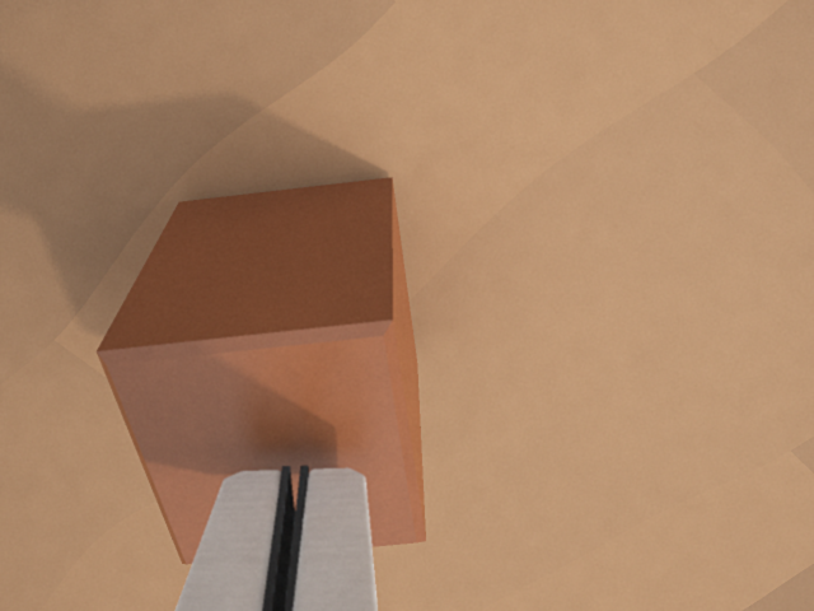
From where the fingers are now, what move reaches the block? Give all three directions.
0.1in left, then 0.6in up, then 0.2in forward

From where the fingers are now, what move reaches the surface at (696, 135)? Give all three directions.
2.2in right, then 1.0in up, then 1.7in forward

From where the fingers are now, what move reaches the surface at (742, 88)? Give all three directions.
2.4in right, then 1.3in up, then 1.7in forward

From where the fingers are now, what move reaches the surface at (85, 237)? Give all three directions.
1.4in left, then 0.4in up, then 1.8in forward

